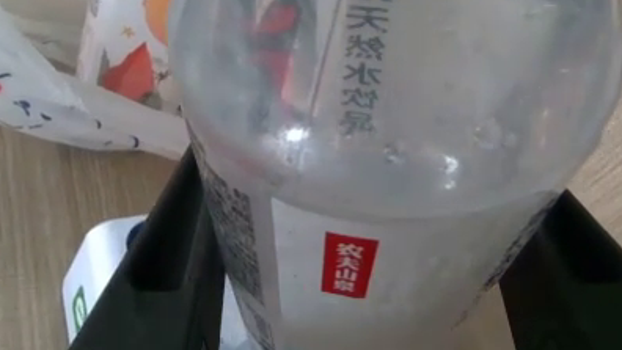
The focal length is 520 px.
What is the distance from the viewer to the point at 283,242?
7.2 centimetres

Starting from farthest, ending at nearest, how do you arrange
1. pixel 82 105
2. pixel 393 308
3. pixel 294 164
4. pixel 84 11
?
1. pixel 84 11
2. pixel 82 105
3. pixel 393 308
4. pixel 294 164

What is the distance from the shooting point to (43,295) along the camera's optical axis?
237mm

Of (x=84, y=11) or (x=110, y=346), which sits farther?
(x=84, y=11)

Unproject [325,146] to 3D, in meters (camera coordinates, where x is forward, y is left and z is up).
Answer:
(0.060, -0.002, 0.003)

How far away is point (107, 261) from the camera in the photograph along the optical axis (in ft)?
0.67

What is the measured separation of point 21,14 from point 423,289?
0.34 m

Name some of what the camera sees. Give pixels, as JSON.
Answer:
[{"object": "scanner", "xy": [102, 303]}, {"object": "water bottle", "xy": [410, 178]}]

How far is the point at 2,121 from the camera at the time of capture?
9.82 inches

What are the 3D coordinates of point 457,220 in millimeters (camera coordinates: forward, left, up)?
(65, -19, -6)

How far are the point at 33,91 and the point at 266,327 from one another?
0.18 meters

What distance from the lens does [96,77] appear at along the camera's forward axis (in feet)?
0.93

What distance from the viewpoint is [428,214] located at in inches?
2.48

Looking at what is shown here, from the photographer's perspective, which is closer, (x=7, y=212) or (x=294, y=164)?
(x=294, y=164)

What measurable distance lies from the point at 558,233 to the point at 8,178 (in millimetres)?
266

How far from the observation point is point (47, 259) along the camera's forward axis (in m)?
0.25

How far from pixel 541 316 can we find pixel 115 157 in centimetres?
27.3

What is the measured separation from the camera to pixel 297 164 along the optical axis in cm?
6.1
